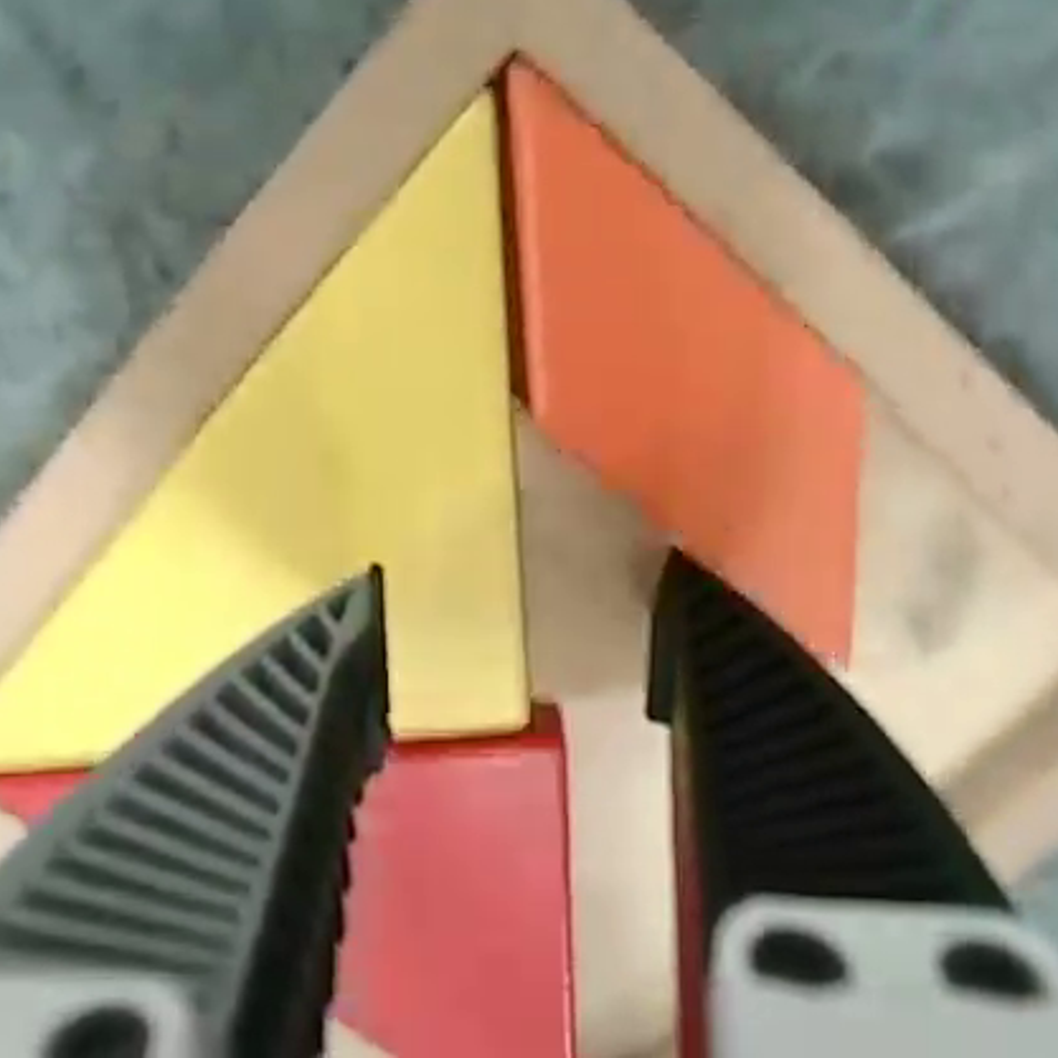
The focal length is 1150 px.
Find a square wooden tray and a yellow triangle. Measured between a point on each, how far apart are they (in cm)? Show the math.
Square wooden tray: at (978, 427), depth ≈ 11.8 cm
Yellow triangle: at (318, 503), depth ≈ 11.7 cm
Difference in the image plane ≈ 6.8 cm
Depth difference = 11.8 − 11.7 = 0.1 cm
Distance = √(difference in the image plane² + depth difference²) = √(6.8² + 0.1²) = 6.8 cm
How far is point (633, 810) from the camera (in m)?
0.137
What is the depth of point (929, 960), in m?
0.073
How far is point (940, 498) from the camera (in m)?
0.125
